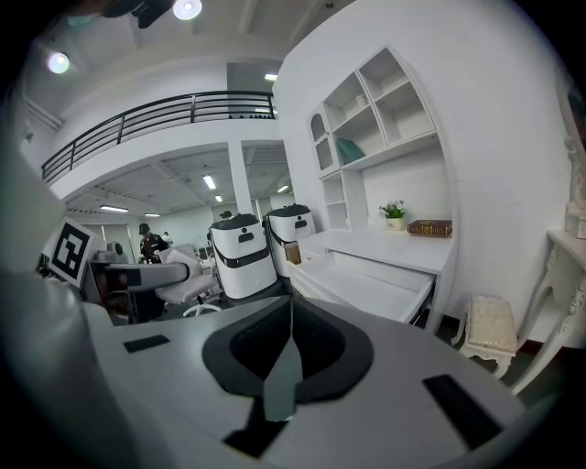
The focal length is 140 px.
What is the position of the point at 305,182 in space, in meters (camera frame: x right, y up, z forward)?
(0.158, 0.706, 1.958)

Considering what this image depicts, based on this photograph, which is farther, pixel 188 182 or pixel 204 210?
pixel 204 210

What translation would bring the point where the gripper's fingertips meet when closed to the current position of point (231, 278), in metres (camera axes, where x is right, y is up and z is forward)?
(-0.637, -0.435, 1.186)

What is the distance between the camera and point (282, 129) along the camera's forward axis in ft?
7.112

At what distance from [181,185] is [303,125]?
3.769m

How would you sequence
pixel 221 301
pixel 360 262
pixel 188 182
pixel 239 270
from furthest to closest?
pixel 188 182 > pixel 221 301 > pixel 239 270 > pixel 360 262

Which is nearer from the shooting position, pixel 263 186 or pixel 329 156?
pixel 329 156

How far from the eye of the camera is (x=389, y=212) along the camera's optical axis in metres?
0.770

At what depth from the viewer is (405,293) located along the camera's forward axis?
41.2cm

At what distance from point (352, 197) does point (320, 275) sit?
2.259ft

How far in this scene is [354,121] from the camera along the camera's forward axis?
800 millimetres

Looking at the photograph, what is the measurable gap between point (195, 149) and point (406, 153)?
2773 mm

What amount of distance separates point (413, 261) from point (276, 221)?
4.503ft

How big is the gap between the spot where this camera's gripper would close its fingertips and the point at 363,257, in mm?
615

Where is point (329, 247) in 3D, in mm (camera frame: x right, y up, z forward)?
(200, -98, 784)

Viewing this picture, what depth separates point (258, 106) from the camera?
220.9cm

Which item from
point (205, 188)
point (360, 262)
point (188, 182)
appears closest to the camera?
point (360, 262)

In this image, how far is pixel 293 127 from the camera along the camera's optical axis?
184.3cm

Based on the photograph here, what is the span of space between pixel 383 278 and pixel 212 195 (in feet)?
16.982

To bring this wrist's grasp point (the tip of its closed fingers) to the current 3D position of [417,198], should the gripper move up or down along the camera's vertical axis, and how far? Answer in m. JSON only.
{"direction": "up", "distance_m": 0.270}

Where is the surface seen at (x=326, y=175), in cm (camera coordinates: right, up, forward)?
(28.0, 48.8, 115.2)

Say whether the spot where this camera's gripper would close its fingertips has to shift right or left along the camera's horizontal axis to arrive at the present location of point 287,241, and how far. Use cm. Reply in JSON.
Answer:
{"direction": "left", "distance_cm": 7.8}

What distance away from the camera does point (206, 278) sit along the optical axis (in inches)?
57.84

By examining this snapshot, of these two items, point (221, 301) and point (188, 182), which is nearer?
point (221, 301)

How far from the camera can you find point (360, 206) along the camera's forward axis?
1.092 meters

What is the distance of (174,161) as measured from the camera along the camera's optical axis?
2.163 m

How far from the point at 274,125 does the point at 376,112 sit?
7.330 ft
